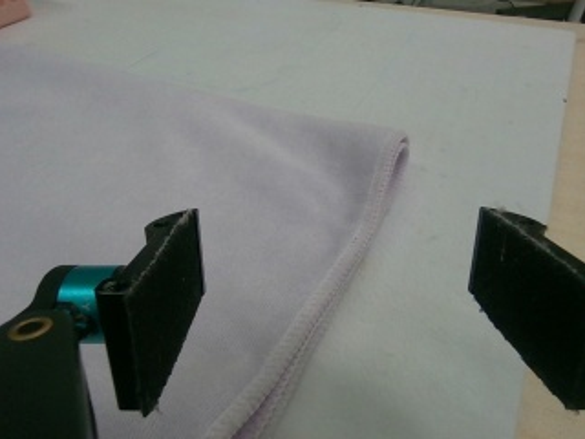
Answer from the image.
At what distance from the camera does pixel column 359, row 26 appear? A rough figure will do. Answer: 15 inches
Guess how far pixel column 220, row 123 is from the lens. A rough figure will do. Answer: 11 inches
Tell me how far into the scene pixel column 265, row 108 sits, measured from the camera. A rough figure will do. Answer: 11 inches
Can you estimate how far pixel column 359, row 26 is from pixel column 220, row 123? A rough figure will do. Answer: 7 inches
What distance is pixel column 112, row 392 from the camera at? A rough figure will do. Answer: 5 inches
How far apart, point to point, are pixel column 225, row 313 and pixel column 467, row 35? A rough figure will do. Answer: 13 inches
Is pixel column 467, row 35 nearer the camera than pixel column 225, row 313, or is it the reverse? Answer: Pixel column 225, row 313
